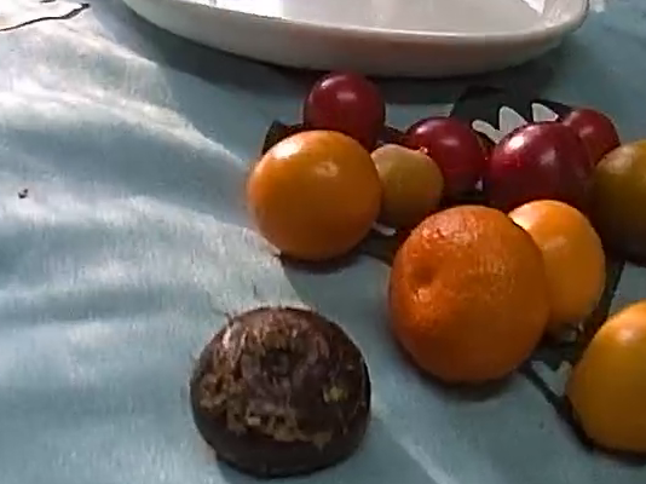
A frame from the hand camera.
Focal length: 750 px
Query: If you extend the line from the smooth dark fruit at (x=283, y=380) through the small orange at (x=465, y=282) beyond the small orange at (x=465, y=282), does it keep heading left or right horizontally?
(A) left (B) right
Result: B
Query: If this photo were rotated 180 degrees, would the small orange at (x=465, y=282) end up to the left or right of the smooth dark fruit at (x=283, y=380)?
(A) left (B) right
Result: A
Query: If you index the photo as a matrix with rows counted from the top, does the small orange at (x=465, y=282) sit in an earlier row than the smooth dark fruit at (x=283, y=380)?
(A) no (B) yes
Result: B
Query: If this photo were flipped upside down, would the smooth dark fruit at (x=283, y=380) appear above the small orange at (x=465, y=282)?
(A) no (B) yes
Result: B
